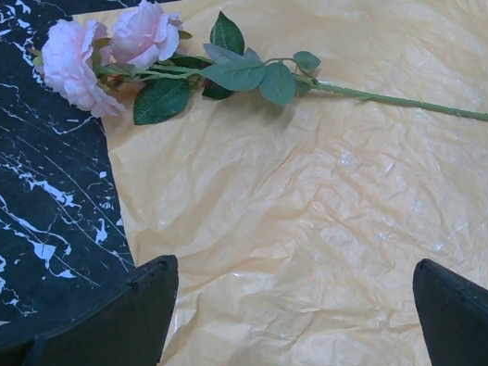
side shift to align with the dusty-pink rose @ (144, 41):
12.8 cm to the left
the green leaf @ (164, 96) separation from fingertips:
27.7 cm
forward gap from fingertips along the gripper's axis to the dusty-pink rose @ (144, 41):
24.6 cm
